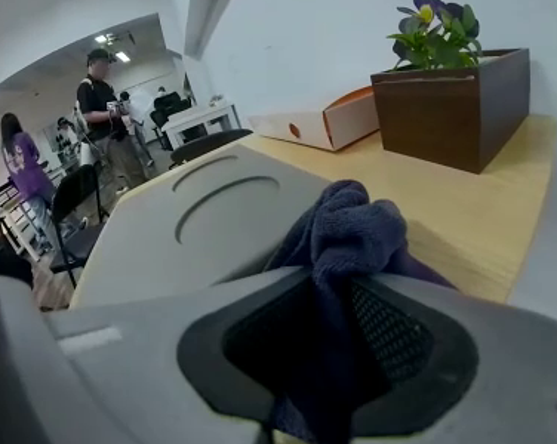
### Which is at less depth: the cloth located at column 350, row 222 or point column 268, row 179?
cloth located at column 350, row 222

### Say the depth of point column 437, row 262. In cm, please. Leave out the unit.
11.6

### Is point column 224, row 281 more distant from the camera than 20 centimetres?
no

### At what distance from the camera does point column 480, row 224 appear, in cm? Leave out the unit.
11.6

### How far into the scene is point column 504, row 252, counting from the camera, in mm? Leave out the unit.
95

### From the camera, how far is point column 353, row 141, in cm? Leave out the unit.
29.0

